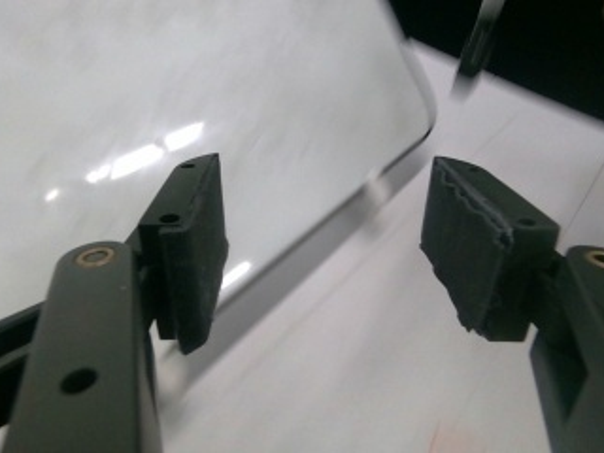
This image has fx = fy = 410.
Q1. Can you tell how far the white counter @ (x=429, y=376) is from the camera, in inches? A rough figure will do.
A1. About 9 in from the camera.

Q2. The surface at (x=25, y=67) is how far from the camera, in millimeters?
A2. Somewhere near 161 mm.

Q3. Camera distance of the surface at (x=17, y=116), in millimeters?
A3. 157 mm, roughly.

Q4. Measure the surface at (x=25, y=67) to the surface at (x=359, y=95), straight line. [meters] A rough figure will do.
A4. Estimated: 0.19 m.

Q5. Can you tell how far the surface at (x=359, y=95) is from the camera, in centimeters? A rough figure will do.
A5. Maybe 28 cm.

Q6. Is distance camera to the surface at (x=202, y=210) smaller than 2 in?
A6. No.

